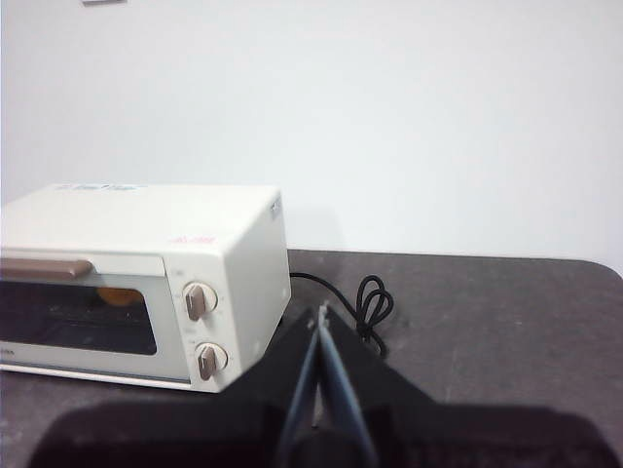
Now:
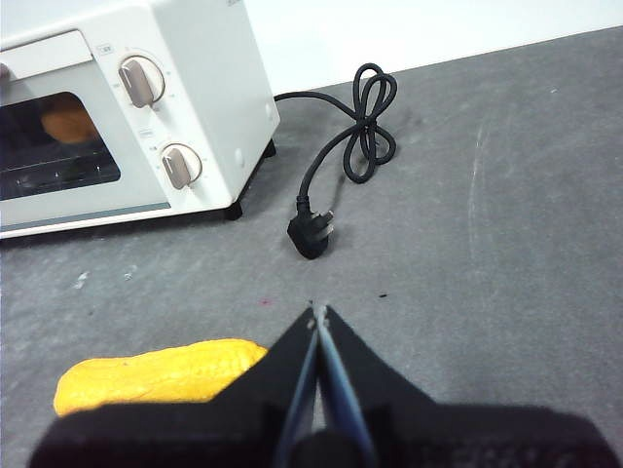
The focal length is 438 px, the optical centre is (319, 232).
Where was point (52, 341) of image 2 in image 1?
out of view
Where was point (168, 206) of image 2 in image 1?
[189, 382]
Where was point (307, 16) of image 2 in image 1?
[326, 197]
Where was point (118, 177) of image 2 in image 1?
[153, 353]
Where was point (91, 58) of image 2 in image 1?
[164, 275]
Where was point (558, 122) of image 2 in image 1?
[517, 362]
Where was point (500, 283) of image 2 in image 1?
out of view
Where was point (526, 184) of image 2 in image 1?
hidden
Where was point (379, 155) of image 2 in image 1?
hidden
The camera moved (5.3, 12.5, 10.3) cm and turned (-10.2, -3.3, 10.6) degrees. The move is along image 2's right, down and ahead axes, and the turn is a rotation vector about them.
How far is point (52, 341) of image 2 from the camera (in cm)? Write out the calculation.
Match in image 1: out of view, so can't triangulate
Depth by eye ≈ 35.5 cm
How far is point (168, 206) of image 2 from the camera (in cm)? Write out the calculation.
Match in image 1: (189, 382)
Lens distortion: small
Corrected for the turn = (189, 382) rotated by (10.2, 3.3, -10.6) degrees = (242, 316)
Parallax in y = 316 - 206 = 110 px
Pixels from centre = 316 - 232 = 84 px
Depth = (focal length × move down - pixels from centre × move ahead) / parallax = (438 × 12.5 - 84 × 10.3) / 110 = (5475 - 865.2) / 110 = 4609.8 / 110 = 41.9 cm
